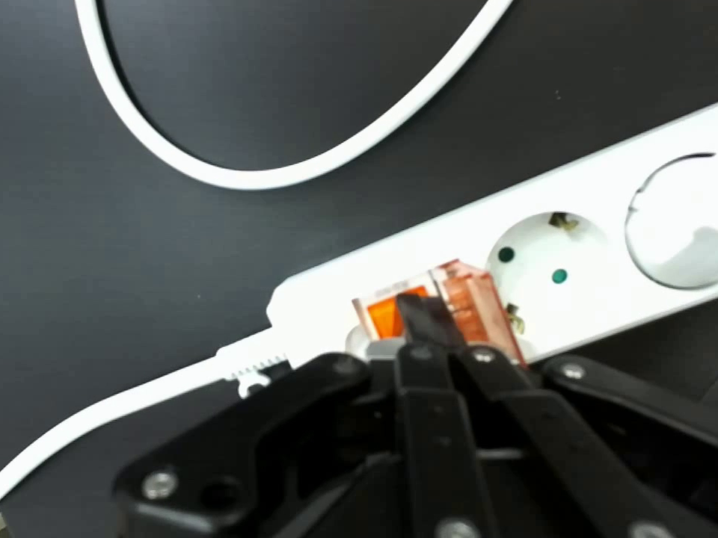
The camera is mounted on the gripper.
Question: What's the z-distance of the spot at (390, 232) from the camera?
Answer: The depth at the spot at (390, 232) is 20.5 centimeters.

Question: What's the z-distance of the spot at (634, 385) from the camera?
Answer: The depth at the spot at (634, 385) is 12.1 centimeters.

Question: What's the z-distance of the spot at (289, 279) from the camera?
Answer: The depth at the spot at (289, 279) is 20.6 centimeters.

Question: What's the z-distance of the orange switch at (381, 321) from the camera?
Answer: The depth at the orange switch at (381, 321) is 17.7 centimeters.

